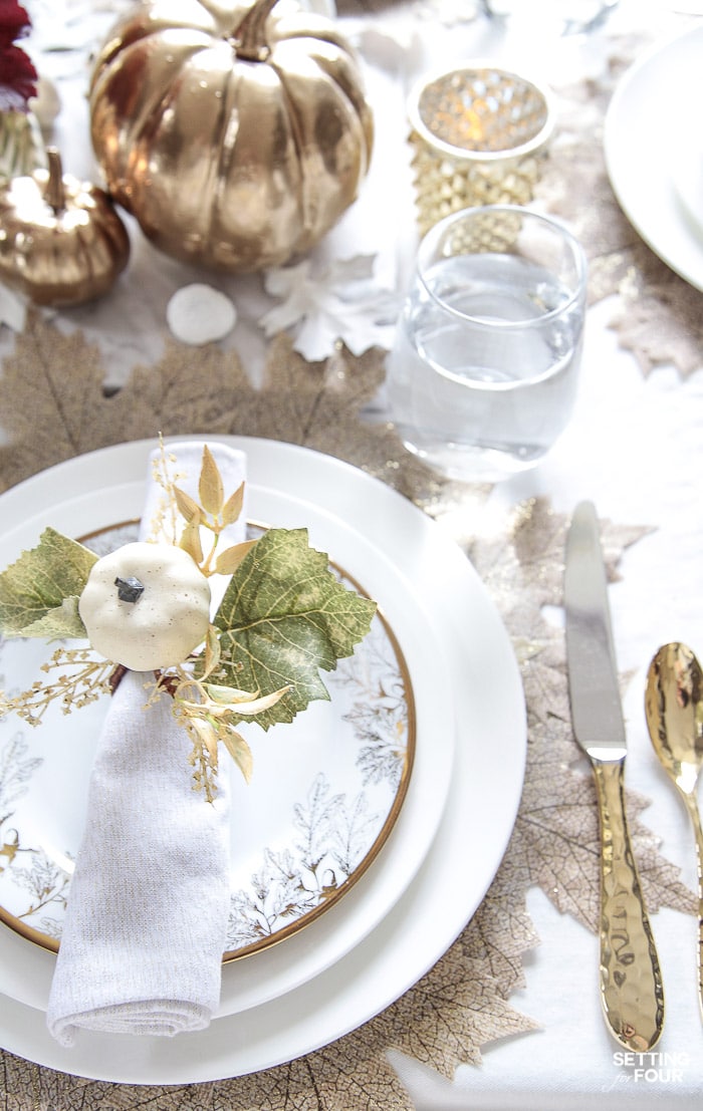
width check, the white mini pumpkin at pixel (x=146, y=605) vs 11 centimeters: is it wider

No.

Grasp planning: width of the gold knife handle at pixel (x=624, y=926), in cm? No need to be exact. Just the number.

2

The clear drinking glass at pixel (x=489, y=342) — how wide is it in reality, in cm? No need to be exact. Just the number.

8

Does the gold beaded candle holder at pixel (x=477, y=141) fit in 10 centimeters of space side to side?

Yes.

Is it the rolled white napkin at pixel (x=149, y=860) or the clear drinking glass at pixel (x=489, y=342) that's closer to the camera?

rolled white napkin

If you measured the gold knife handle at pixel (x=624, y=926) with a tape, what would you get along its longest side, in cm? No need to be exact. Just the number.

11

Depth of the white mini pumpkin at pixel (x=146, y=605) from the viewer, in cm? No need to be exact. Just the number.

54

